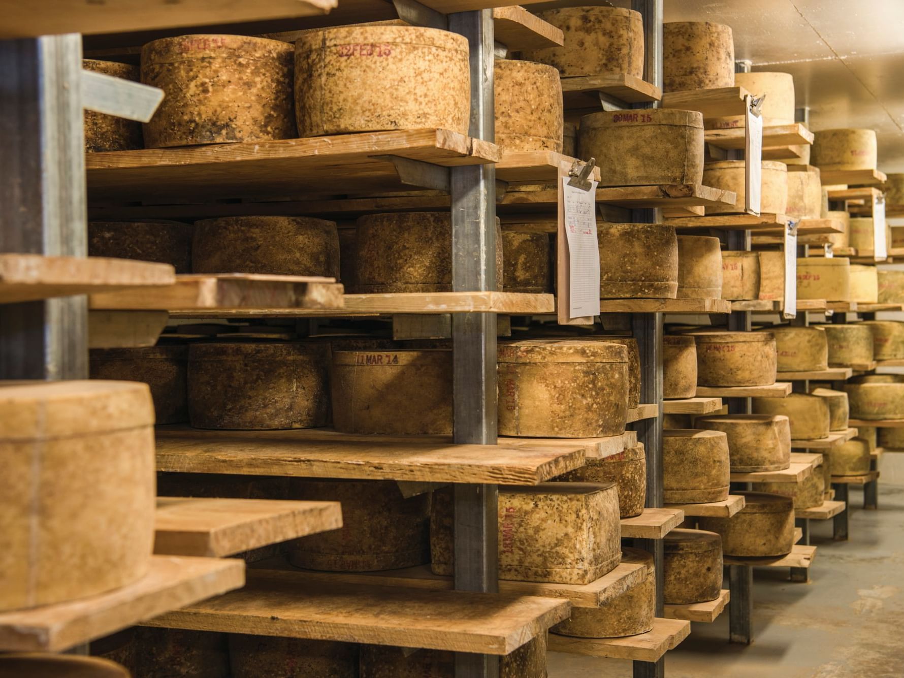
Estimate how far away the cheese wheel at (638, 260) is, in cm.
363.5
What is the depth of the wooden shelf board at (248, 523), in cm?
153.9
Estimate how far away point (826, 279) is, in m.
6.36
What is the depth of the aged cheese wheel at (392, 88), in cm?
240.8
